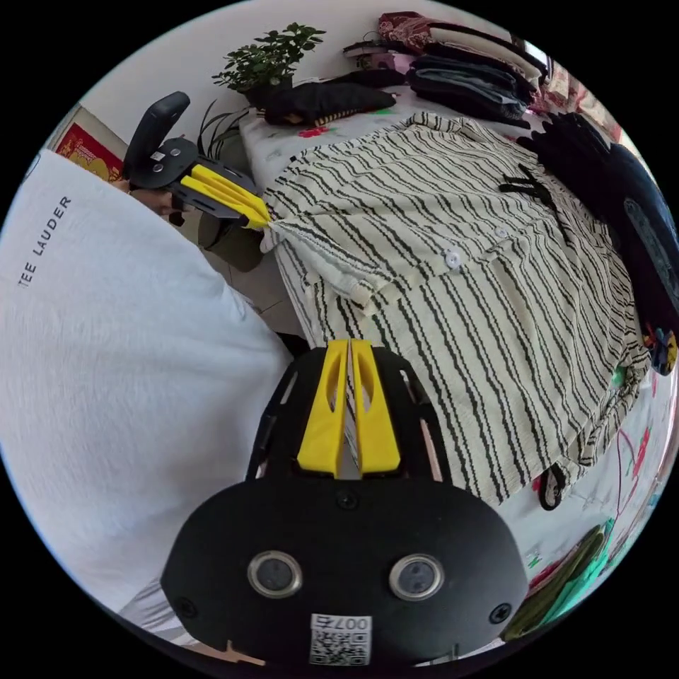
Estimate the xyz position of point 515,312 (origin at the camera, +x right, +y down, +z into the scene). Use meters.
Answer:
(0.198, -0.036, 0.166)

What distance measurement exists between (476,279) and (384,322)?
0.12m

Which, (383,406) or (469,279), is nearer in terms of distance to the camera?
(383,406)

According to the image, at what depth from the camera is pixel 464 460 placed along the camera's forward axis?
0.490 ft

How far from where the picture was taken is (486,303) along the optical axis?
17.7 centimetres

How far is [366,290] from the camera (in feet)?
0.64

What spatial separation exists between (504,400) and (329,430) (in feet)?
0.63

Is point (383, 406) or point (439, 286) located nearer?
point (383, 406)

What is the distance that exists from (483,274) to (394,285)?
11.0cm

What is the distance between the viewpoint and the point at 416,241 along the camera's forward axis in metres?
0.21

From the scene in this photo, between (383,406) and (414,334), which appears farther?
(414,334)

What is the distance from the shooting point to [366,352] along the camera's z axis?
0.342ft

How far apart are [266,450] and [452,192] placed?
369 mm

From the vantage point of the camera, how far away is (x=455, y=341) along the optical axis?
175 mm

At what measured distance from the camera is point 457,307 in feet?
0.60

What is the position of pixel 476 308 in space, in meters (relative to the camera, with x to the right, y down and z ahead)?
(0.146, -0.039, 0.178)

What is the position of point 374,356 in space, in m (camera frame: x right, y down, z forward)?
(0.018, 0.006, 0.101)

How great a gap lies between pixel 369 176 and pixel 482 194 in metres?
0.18

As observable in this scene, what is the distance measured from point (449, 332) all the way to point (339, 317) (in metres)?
0.12

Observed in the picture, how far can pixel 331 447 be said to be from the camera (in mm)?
63

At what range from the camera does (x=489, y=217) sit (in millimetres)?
196
